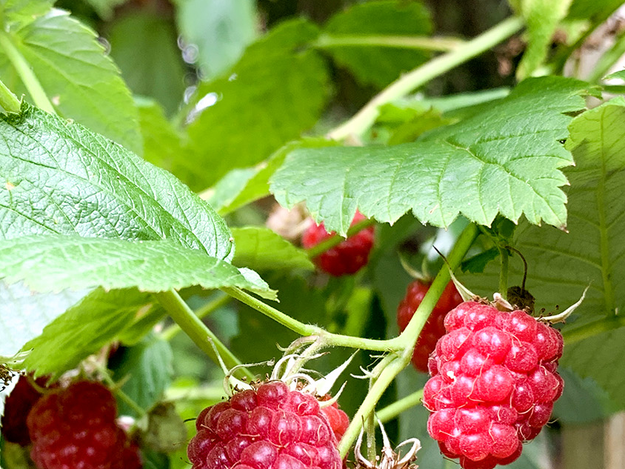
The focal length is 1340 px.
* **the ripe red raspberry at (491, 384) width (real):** 0.7 inches
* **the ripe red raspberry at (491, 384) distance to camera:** 6.9 inches
